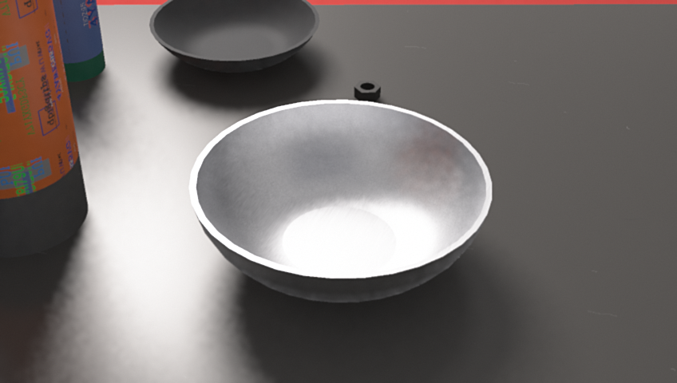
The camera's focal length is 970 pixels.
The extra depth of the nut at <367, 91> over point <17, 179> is 6.3 inches.
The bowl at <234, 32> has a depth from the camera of 29.1 inches.
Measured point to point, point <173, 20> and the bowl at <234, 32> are 1.8 inches apart.
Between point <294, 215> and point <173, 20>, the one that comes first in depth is point <294, 215>.
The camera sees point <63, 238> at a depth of 21.3 inches.
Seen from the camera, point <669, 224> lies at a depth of 22.1 inches.
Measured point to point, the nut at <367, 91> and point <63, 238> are 9.2 inches apart.
